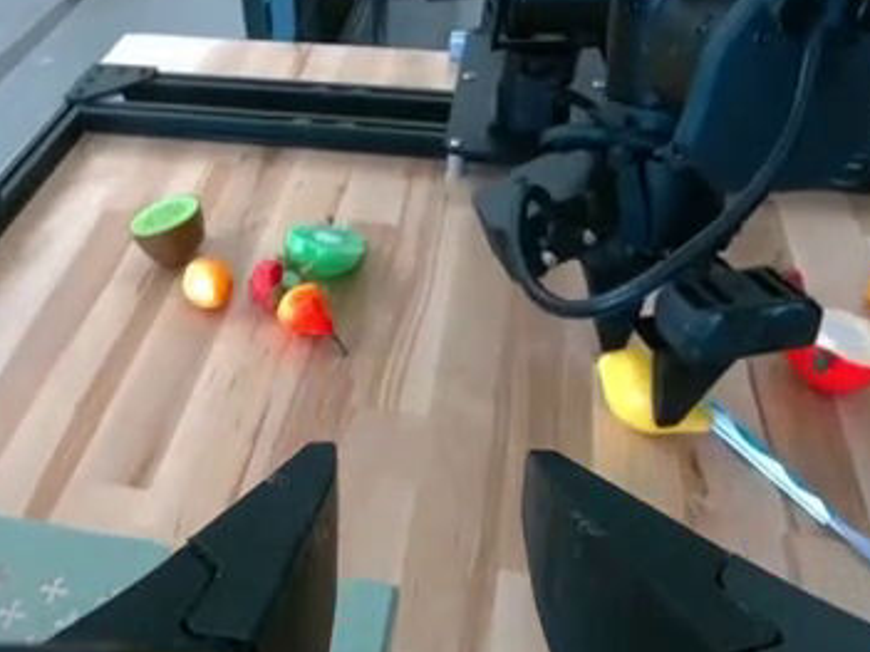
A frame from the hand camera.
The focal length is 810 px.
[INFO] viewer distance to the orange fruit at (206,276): 19.6 inches
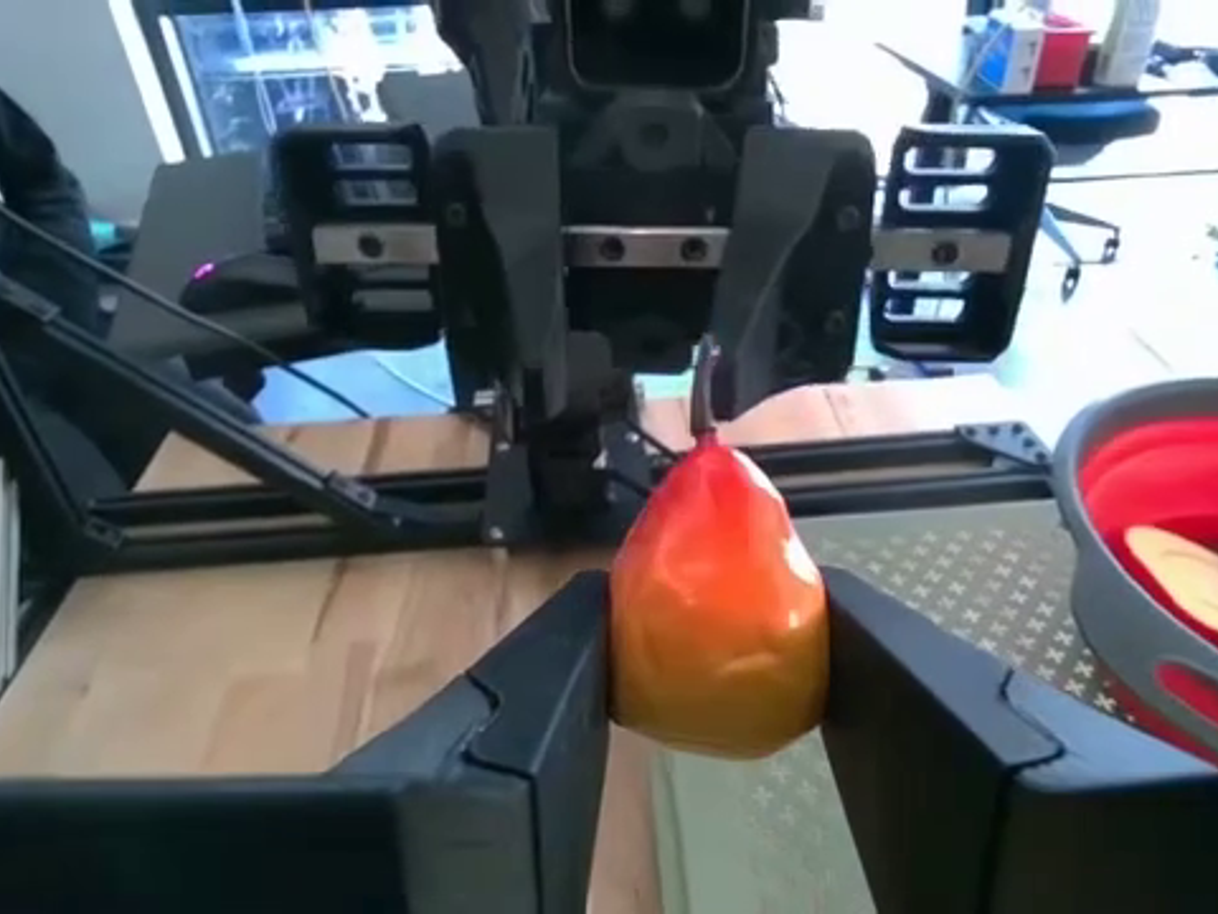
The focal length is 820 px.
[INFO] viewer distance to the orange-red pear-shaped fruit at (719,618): 3.5 inches
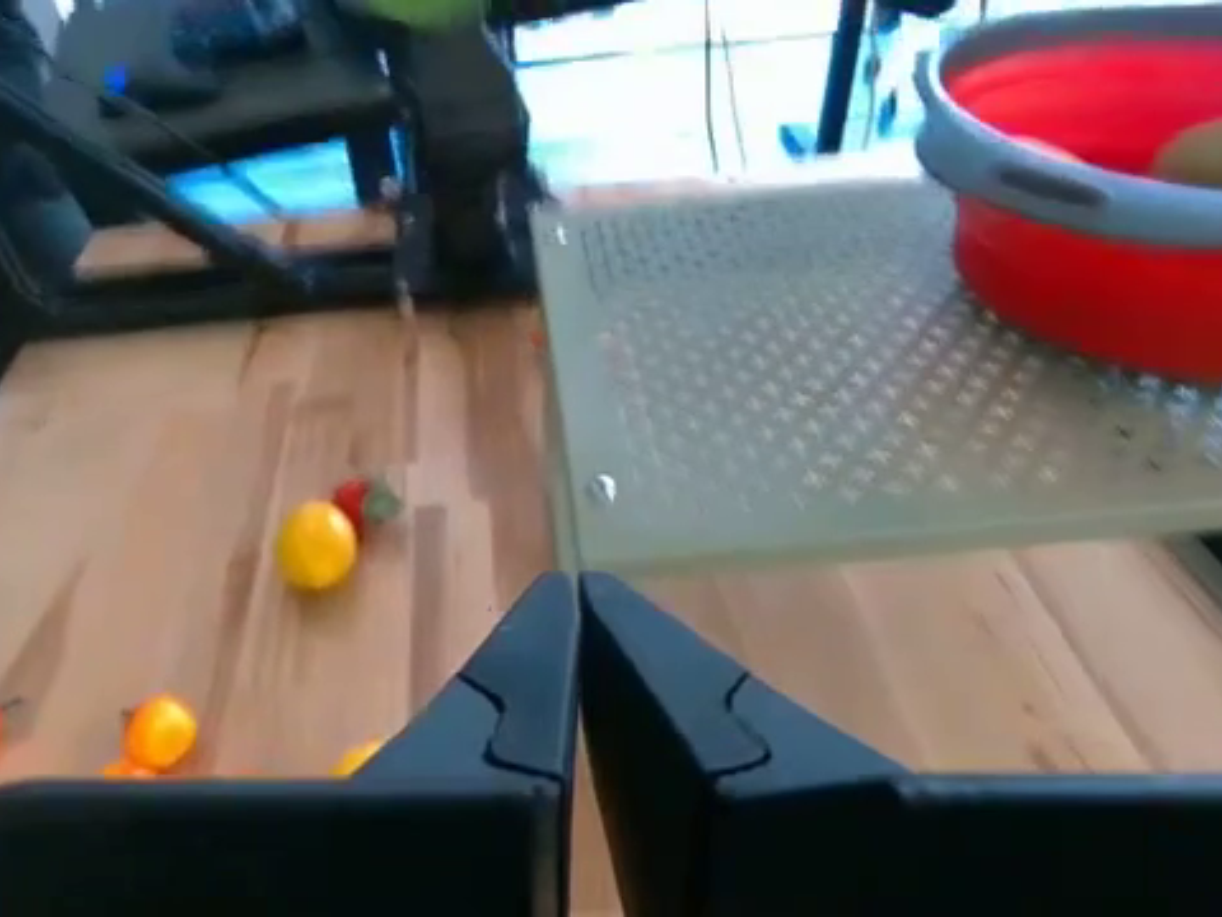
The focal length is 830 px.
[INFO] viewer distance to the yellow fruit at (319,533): 16.7 inches
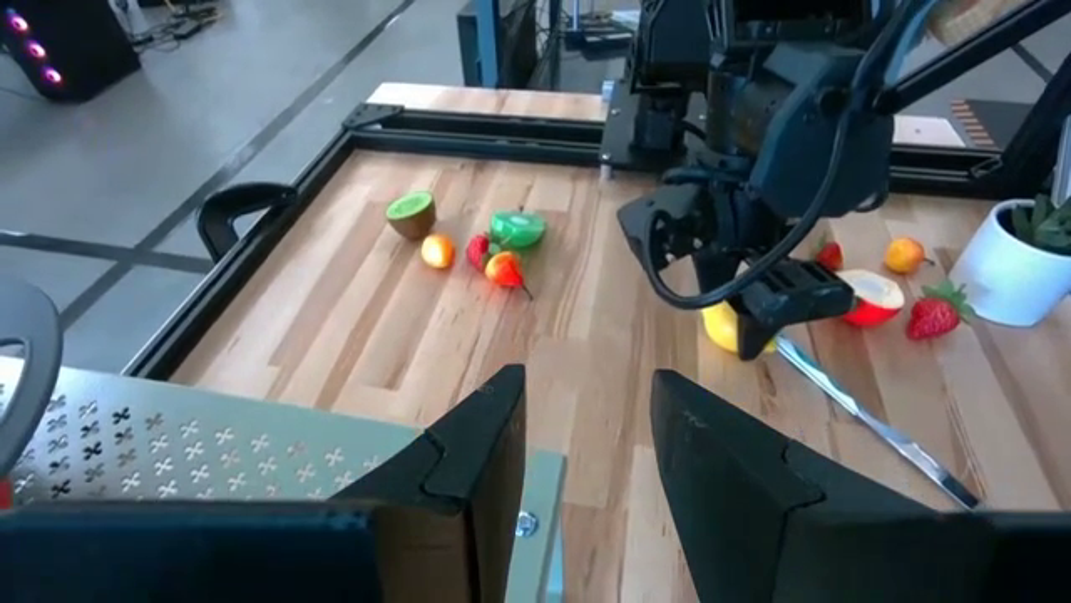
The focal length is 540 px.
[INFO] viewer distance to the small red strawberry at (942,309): 16.5 inches
